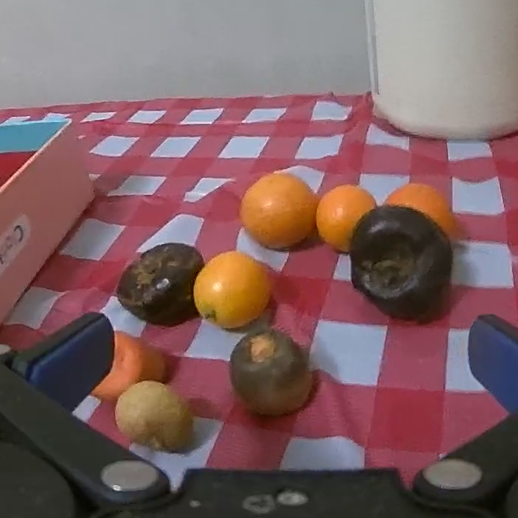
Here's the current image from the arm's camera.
As the camera sees it, on which side, left or right, is the dark brown fruit near (x=157, y=282) free to be touched without a sideways swipe also catching the orange near (x=279, y=202)?
A: right B: left
Answer: B: left
If I put my fingers on the left side of the dark brown fruit near (x=157, y=282), from the camera's view, are they between the dark brown fruit near (x=157, y=282) and the orange near (x=279, y=202)?
A: no B: yes
Answer: A: no
If a waterline drawn on the image rose steadily from its bottom edge, which of the dark brown fruit near (x=157, y=282) or the orange near (x=279, y=202) would it reach last?
A: the orange B: the dark brown fruit
Answer: A: the orange
